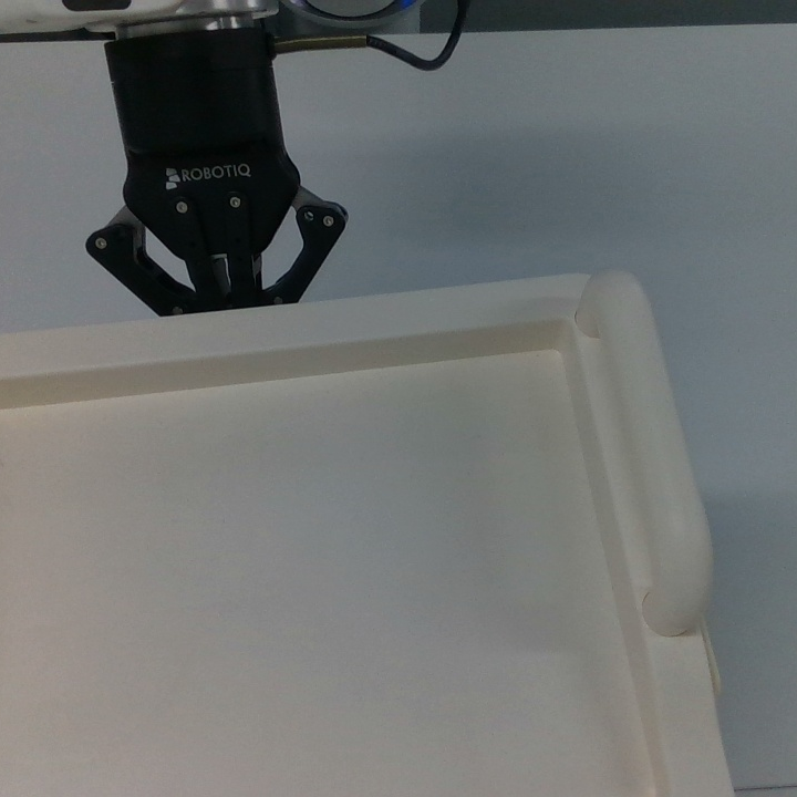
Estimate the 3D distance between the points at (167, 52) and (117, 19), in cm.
3.3
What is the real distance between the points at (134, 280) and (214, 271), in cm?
3.9
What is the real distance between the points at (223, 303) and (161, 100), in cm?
10.2
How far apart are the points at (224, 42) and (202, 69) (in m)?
0.015
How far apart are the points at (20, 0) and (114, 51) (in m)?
0.057
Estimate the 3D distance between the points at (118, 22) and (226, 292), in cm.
13.5
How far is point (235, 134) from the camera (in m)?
0.441
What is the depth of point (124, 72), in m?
0.436
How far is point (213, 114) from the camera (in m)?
0.435
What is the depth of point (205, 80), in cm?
42.9
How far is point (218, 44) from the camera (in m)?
0.428
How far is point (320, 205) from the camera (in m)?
0.479
